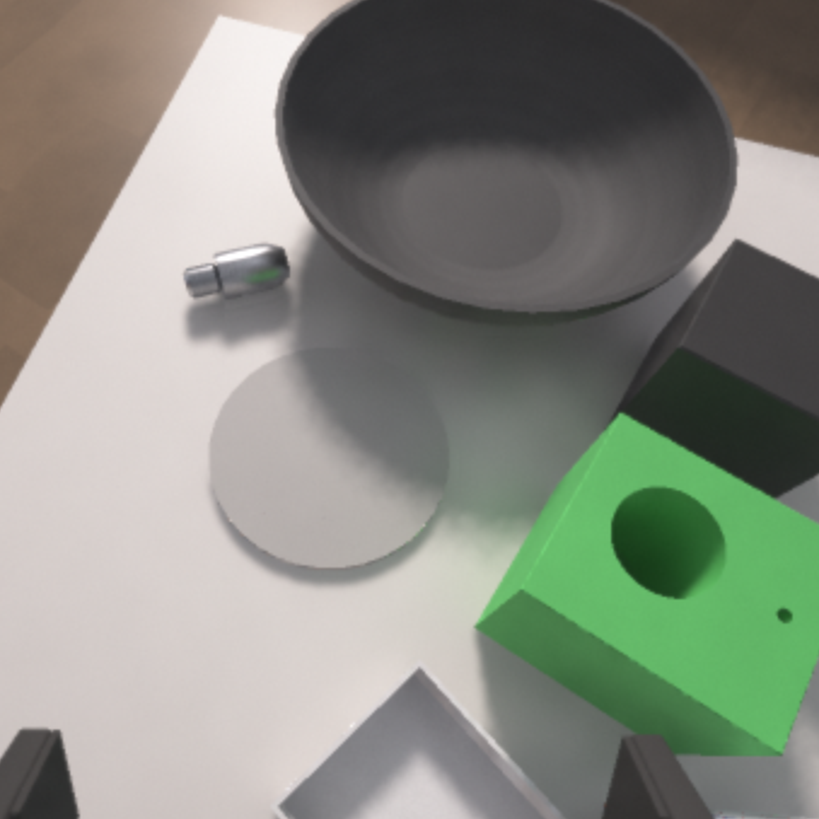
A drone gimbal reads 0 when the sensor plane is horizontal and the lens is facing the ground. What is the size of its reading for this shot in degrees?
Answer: 28 deg
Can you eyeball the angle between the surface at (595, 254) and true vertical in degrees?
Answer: 62 deg
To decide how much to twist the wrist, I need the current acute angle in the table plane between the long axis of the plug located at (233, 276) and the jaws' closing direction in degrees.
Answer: 18 deg
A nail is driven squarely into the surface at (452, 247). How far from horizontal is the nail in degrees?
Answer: 90 deg
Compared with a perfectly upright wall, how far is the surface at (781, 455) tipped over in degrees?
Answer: 0 deg
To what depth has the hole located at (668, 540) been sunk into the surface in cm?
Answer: 5.5 cm
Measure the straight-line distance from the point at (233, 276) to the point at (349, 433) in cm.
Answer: 7.9 cm
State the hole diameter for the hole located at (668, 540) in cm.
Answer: 3.2 cm
